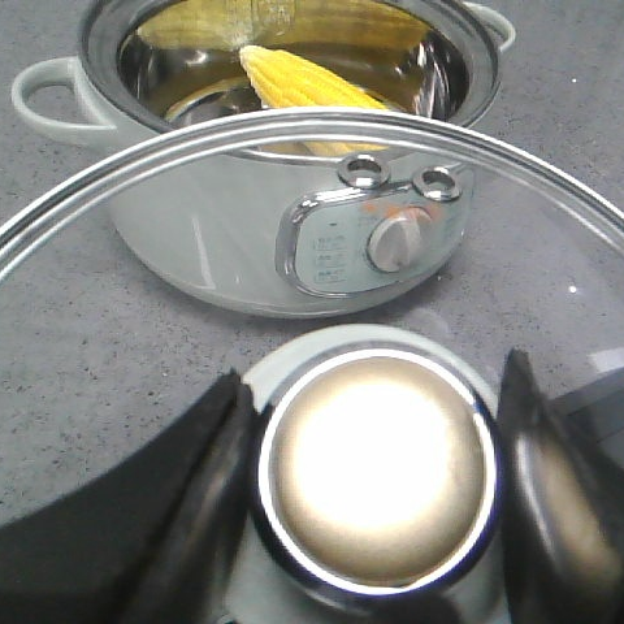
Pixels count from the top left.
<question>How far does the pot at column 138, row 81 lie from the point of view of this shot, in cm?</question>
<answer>The pot at column 138, row 81 sits about 38.7 centimetres away.</answer>
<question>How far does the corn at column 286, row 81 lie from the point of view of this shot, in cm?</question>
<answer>The corn at column 286, row 81 sits about 42.7 centimetres away.</answer>
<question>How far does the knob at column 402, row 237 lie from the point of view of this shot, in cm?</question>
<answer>The knob at column 402, row 237 sits about 33.5 centimetres away.</answer>
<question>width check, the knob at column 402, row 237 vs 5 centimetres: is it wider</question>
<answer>No.</answer>
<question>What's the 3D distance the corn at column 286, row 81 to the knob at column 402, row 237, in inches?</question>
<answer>Somewhere around 6.4 inches.</answer>
